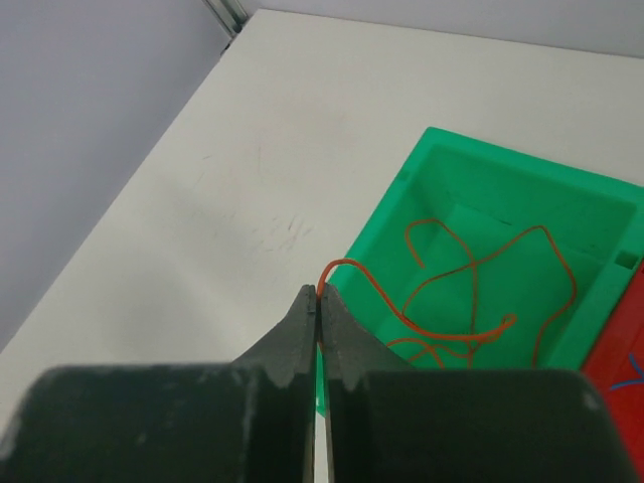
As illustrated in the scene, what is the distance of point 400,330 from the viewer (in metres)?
0.27

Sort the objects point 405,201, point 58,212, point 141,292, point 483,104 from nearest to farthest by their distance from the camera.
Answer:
point 405,201 < point 483,104 < point 141,292 < point 58,212

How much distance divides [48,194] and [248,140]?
289 mm

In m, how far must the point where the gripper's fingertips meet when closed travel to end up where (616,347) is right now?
0.12

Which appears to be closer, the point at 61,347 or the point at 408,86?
the point at 408,86

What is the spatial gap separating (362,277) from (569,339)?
105 mm

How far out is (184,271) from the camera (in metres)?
0.39

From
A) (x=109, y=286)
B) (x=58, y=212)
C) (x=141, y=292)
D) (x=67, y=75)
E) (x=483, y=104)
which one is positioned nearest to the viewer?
(x=483, y=104)

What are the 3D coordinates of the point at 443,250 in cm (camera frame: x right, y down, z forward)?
(8.4, 0.2, 27.5)

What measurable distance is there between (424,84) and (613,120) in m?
0.15

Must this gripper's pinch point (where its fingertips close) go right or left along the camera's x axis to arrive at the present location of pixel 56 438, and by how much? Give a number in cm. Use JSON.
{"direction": "left", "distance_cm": 1.9}

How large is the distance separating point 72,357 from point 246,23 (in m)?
0.48

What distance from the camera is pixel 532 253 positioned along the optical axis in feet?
0.81

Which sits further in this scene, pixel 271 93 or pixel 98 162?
pixel 98 162

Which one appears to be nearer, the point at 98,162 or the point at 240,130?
the point at 240,130

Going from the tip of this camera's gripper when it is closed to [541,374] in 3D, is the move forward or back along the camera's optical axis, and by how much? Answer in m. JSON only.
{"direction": "back", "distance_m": 0.117}

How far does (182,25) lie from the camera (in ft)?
1.72

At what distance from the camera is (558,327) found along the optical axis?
0.23 metres

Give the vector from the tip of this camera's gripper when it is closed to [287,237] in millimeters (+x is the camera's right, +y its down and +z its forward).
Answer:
(-30, -25, 194)

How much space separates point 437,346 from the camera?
252 mm

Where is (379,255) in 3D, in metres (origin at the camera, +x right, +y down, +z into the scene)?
(0.033, 0.005, 0.230)

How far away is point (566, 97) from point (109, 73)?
50.3 centimetres

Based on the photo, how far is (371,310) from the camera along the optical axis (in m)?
0.25

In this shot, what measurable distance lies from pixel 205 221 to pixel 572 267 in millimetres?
318

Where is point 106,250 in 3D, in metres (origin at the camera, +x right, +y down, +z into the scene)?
(-0.255, 0.004, 0.458)

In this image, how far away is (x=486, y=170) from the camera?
0.709ft

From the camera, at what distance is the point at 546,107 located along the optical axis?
0.29m
